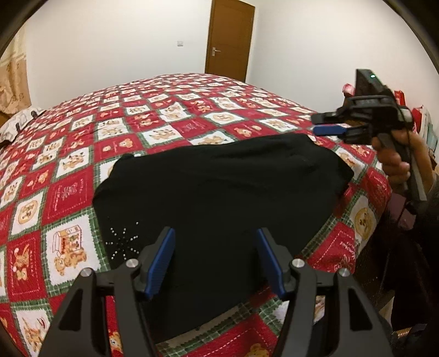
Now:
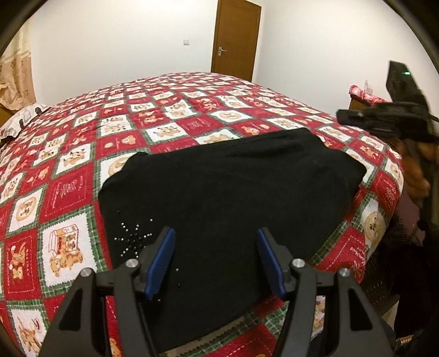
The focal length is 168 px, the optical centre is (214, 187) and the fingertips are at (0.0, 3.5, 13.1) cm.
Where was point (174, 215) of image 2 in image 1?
[170, 213]
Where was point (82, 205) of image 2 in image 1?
[84, 207]
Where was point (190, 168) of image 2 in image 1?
[184, 169]
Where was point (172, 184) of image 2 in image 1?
[169, 184]
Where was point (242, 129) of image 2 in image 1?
[234, 131]
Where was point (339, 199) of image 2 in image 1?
[327, 197]
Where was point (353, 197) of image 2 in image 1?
[342, 194]
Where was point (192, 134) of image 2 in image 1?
[186, 137]
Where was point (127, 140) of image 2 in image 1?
[124, 143]
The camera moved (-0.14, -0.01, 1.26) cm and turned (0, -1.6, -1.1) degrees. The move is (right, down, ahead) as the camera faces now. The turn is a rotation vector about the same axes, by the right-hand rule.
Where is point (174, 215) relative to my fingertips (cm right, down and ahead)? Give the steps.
Match in image 1: (170, 213)
Lens distortion: small
Without the rotation = (170, 213) rotated by (0, 1.6, 1.1) degrees = (174, 212)
Parallax in y = 212 − 215 = -3 px, too small to triangulate
Estimated depth ≈ 13.4 cm
Right of the camera = (x − centre x) × depth / focal length = (174 − 214) × 13.4 / 168 = -3.2 cm
Down from the camera = (y − centre y) × depth / focal length = (215 − 187) × 13.4 / 168 = 2.2 cm
From the fingertips = (right, down, depth) − fingertips = (-3.2, 2.2, 13.4) − (0.0, 3.5, 13.1) = (-3.2, -1.3, 0.3) cm
Between the fingers? maybe
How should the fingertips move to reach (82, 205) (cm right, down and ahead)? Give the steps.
Match in image 1: (84, 207)
Lens distortion: too large to triangulate
Estimated depth ≈ 14.8 cm
Right of the camera ≈ -15.0 cm
Down from the camera ≈ 2.1 cm
From the fingertips = (right, down, depth) − fingertips = (-15.0, 2.1, 14.8) − (0.0, 3.5, 13.1) = (-15.0, -1.4, 1.7) cm
Between the fingers? no
